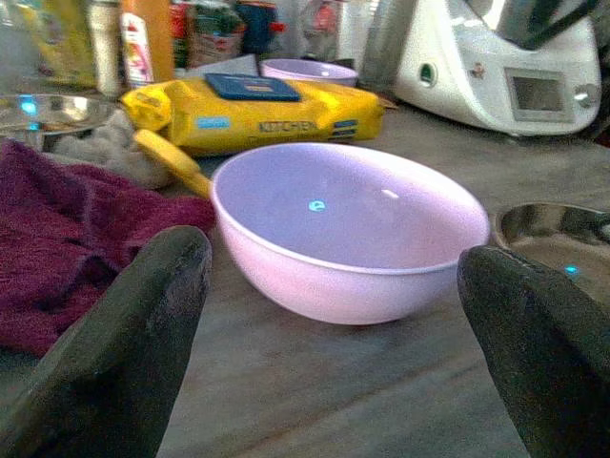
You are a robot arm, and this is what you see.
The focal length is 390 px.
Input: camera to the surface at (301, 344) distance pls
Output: 190 millimetres
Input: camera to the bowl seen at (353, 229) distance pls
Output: 252 millimetres
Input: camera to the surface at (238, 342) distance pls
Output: 186 millimetres
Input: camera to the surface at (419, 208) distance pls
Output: 241 millimetres
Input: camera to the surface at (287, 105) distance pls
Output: 373 millimetres
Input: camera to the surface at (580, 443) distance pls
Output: 60 millimetres
